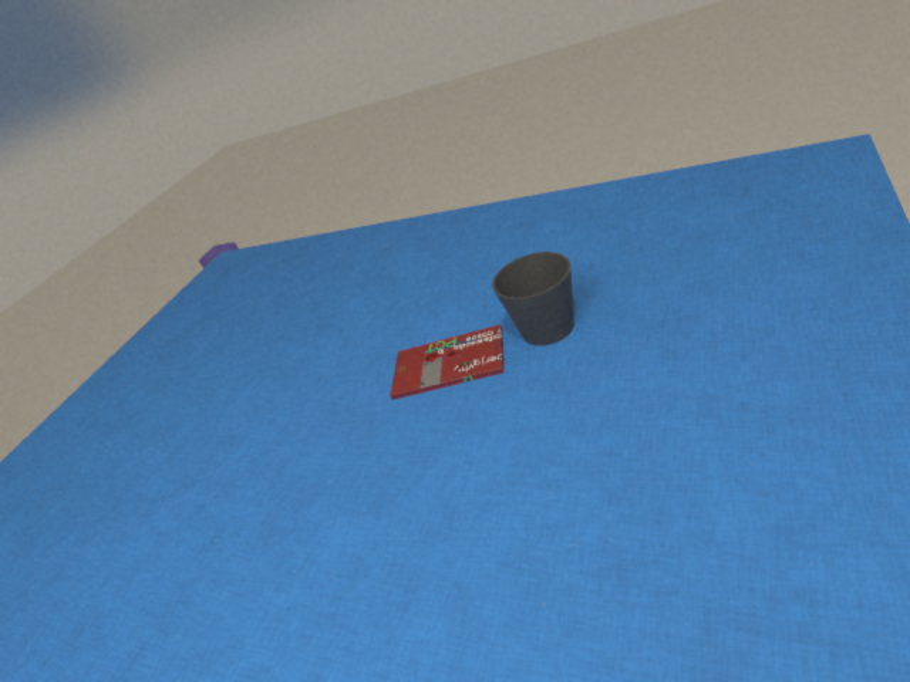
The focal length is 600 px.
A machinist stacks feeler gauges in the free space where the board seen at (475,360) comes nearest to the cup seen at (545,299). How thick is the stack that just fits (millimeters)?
22
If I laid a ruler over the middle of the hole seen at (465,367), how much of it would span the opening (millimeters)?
20
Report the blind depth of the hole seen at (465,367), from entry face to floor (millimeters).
3
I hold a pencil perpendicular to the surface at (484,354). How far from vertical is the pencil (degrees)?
0
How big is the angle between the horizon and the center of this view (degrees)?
34
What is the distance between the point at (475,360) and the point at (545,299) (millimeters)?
115
